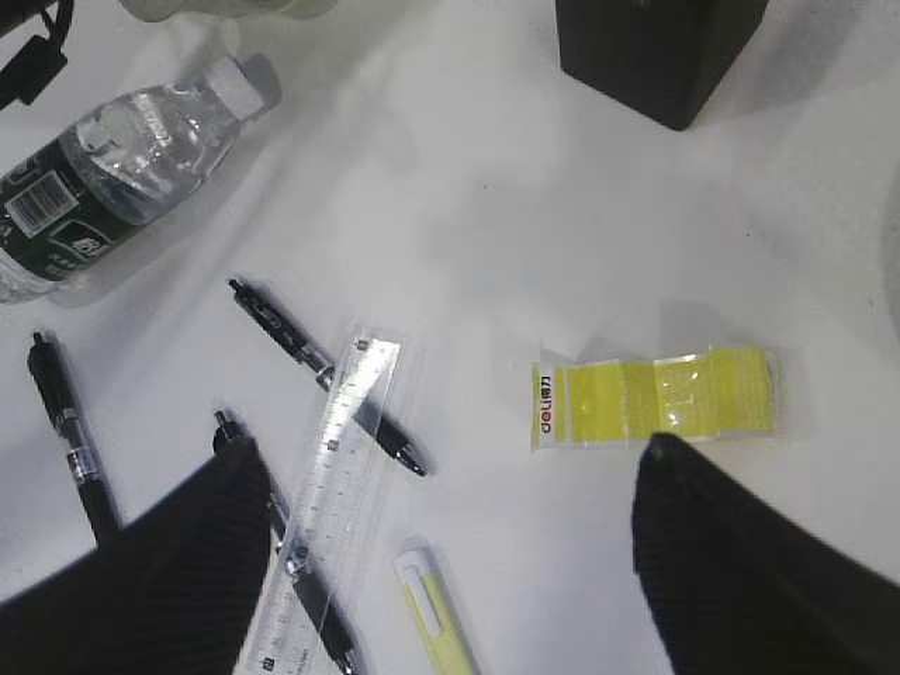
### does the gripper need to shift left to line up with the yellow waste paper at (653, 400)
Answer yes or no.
no

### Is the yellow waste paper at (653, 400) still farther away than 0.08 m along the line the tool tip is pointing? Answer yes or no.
yes

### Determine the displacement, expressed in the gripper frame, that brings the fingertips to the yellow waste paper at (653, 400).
right by 0.096 m, down by 0.093 m and forward by 0.165 m

